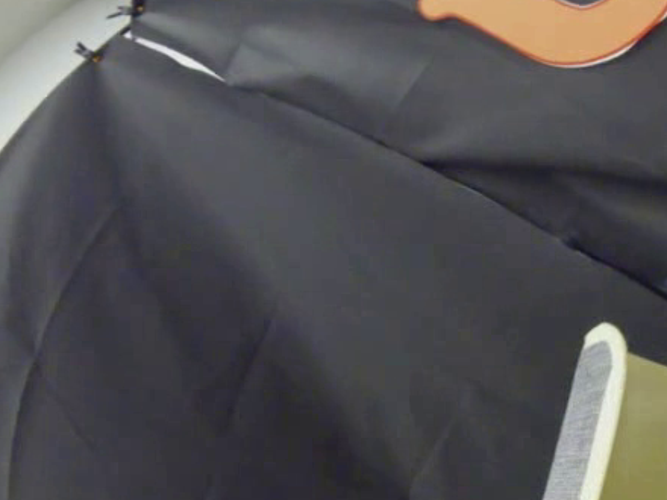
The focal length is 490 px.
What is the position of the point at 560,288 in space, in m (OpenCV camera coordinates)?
(0.411, 0.078, 0.819)

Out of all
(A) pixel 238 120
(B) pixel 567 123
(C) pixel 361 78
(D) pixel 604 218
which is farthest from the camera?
(A) pixel 238 120

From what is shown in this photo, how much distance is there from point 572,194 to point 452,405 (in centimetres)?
46.6

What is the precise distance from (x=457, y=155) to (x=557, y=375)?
0.50m

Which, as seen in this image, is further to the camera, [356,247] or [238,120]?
[238,120]

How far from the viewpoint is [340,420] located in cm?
77.6

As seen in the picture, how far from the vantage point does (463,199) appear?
2.919 feet

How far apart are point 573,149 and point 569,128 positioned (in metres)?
0.05

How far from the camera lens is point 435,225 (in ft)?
2.88

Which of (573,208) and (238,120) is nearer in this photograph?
(573,208)

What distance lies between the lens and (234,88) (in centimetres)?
103.8

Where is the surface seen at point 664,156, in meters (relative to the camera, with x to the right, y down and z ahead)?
(0.463, -0.181, 0.593)

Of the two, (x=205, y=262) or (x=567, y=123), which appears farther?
(x=205, y=262)

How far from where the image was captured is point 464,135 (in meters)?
0.82

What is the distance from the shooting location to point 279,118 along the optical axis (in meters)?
0.98

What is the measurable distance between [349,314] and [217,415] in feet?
1.01

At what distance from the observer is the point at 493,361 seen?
0.79 meters

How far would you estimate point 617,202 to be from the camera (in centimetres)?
71.0

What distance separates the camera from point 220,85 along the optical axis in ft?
3.42

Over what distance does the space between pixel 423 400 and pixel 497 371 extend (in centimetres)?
14.4

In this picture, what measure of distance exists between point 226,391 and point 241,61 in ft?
2.50

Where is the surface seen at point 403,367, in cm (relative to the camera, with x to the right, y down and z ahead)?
(11.5, 22.4, 79.7)

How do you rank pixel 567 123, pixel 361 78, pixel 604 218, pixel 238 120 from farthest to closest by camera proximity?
pixel 238 120 → pixel 361 78 → pixel 604 218 → pixel 567 123
